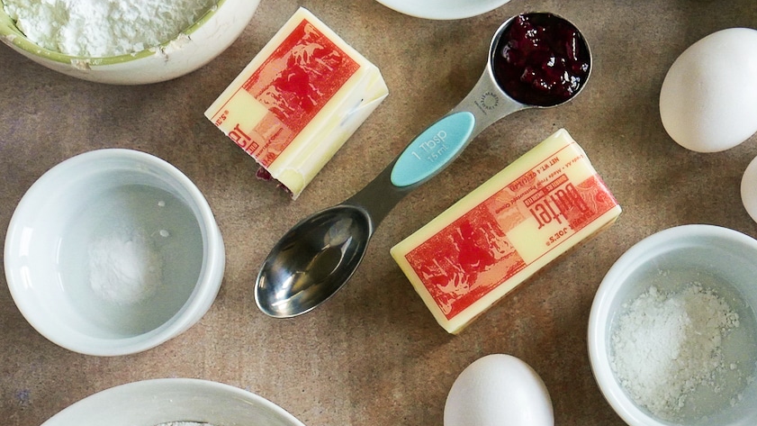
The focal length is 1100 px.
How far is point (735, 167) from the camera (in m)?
0.44
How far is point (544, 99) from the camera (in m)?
0.43
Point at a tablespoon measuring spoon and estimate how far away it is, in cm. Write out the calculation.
Location: (352, 222)
Edges: (261, 306), (576, 28)
Size in the image = sqrt((576 - 261)**2 + (306 - 28)**2) = 420 px
Actual size ~ 16.2 cm
Depth = focal length * actual size / size in the image = 1100 * 16.2 / 420 = 42.4 cm
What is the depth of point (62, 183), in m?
0.41
